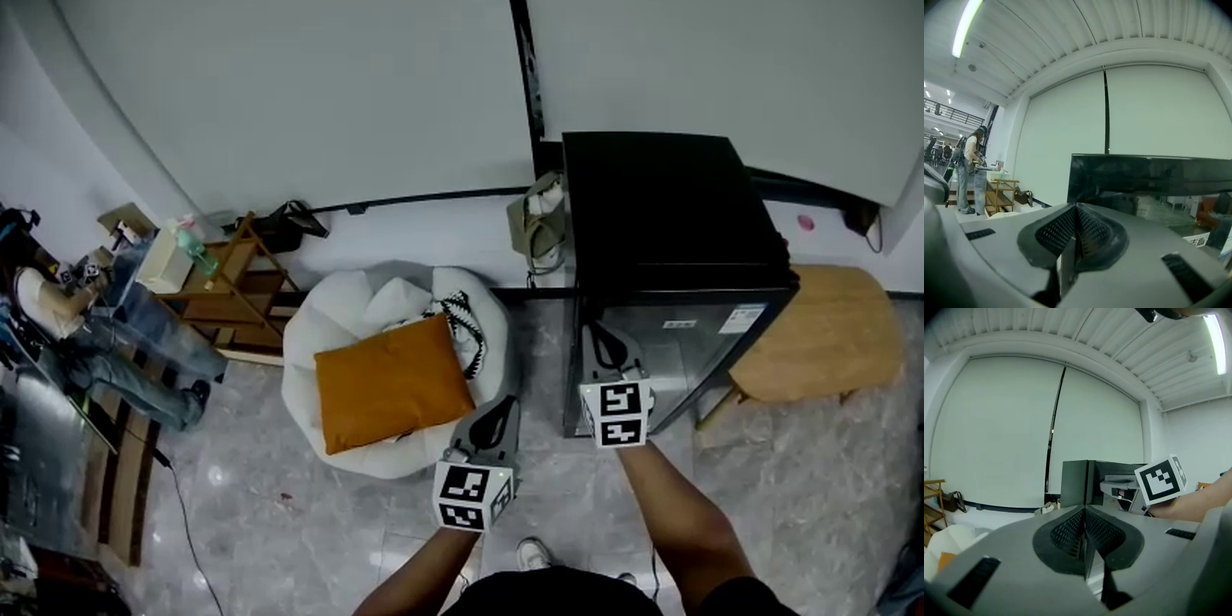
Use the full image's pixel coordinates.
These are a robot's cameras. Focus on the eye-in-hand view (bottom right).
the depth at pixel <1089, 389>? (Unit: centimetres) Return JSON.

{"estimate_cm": 115.4}

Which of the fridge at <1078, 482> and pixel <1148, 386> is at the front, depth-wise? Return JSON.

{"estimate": "fridge at <1078, 482>"}

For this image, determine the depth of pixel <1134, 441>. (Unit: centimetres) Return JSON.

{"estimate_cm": 147.0}

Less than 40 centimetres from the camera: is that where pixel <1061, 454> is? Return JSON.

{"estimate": false}

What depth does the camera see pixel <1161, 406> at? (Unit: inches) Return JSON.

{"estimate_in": 64.9}

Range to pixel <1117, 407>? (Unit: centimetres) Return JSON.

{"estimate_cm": 134.6}

